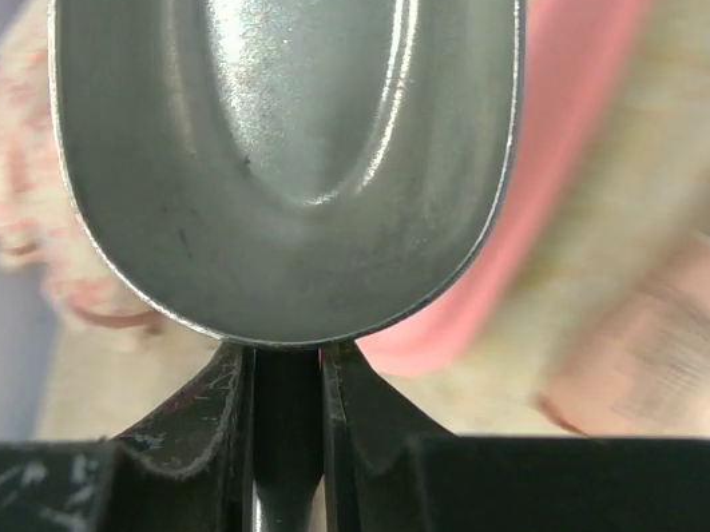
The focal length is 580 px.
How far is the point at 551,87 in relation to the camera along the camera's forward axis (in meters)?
0.318

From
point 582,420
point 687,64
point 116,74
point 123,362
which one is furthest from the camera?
point 123,362

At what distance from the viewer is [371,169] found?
5.07 inches

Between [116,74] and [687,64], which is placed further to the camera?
[687,64]

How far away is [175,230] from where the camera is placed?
0.377 feet

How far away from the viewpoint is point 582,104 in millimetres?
334

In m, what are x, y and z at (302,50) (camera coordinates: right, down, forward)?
(-0.012, -0.047, 0.125)

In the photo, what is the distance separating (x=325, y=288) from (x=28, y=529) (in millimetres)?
88

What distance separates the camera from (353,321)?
0.109 meters

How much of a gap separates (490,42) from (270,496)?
9.7cm

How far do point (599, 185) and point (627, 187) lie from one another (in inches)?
0.69

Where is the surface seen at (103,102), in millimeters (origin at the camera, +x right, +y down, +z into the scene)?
(-50, -33, 111)

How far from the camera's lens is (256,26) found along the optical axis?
12.3 centimetres

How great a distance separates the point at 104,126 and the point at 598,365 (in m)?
0.308

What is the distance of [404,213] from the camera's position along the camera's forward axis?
0.121 metres

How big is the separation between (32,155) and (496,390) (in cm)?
45.4

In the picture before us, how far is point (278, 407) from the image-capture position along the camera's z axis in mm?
109

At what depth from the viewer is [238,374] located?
103 millimetres

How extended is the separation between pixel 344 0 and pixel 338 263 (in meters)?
0.057

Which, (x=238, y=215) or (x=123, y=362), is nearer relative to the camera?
(x=238, y=215)

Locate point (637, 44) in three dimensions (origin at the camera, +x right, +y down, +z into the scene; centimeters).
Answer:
(19.1, -15.0, 40.0)

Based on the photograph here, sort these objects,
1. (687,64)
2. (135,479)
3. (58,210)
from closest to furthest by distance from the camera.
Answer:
(135,479) < (687,64) < (58,210)

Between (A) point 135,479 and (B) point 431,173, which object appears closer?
(A) point 135,479
